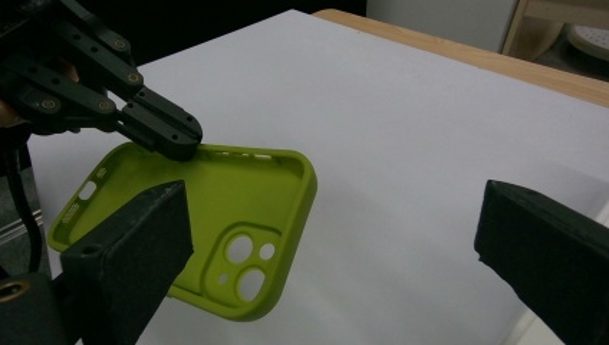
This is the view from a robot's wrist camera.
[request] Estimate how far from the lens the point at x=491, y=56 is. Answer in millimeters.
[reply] 459 millimeters
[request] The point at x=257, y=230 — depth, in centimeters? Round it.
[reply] 14 centimeters
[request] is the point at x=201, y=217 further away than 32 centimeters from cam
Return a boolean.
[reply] false
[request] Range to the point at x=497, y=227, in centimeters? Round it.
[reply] 9 centimeters
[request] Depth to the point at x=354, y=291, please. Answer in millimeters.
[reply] 210 millimeters
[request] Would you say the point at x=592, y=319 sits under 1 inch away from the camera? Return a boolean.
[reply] false
